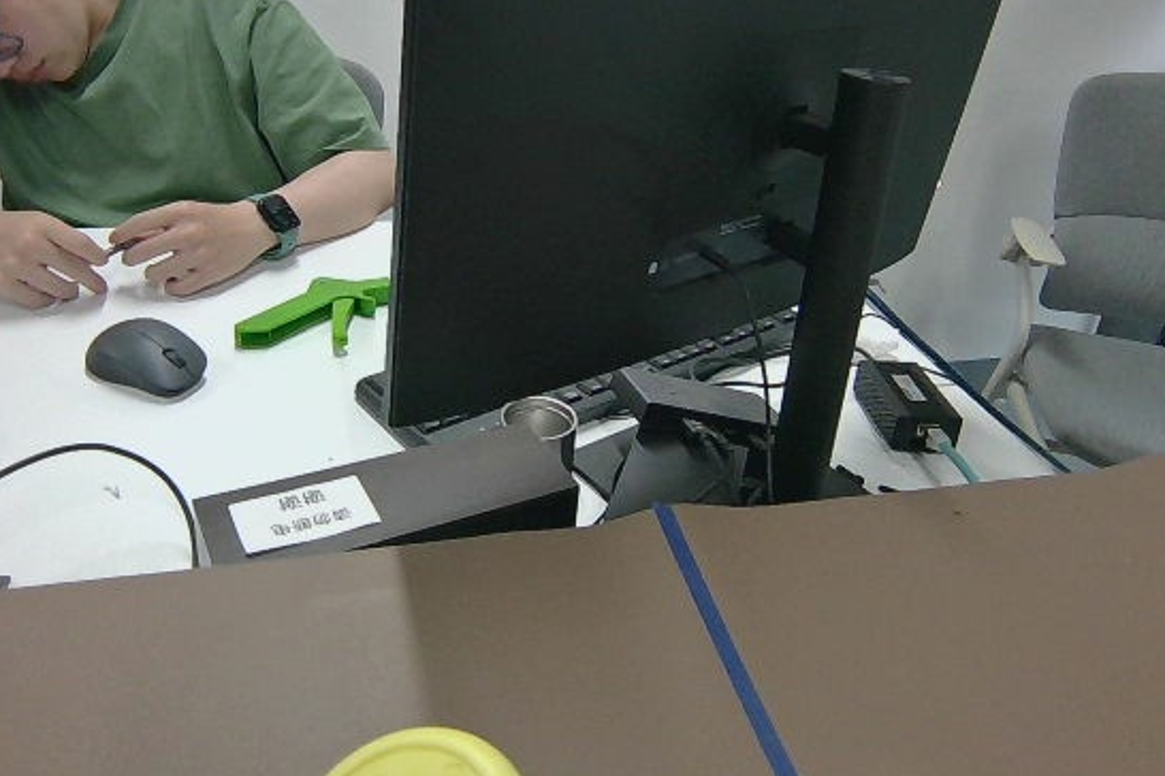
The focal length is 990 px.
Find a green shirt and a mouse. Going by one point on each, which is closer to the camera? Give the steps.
Green shirt: pixel (112, 69), depth ≈ 114.6 cm
Mouse: pixel (146, 354), depth ≈ 81.3 cm
Depths: 81.3 < 114.6
Answer: mouse
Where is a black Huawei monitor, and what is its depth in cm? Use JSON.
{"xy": [685, 114], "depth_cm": 57.3}
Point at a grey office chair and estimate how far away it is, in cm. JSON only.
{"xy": [1146, 241], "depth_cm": 169.8}
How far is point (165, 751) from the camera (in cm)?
40.3
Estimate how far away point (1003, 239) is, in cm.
215.0
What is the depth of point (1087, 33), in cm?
196.3
